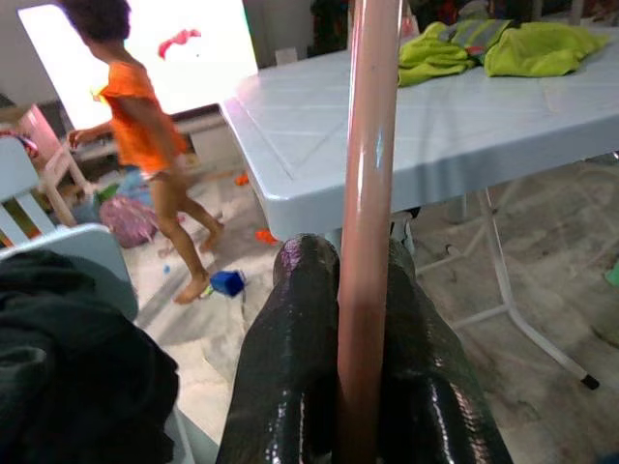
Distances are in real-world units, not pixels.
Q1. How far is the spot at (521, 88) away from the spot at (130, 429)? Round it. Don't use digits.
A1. fifty-seven centimetres

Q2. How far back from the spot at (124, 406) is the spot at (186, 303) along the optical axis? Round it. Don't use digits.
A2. ninety-seven centimetres

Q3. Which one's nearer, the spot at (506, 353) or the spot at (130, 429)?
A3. the spot at (130, 429)

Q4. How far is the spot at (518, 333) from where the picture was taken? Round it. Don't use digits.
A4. one hundred three centimetres

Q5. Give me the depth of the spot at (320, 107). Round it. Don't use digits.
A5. fifty-two centimetres

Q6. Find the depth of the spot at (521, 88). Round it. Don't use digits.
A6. forty-six centimetres

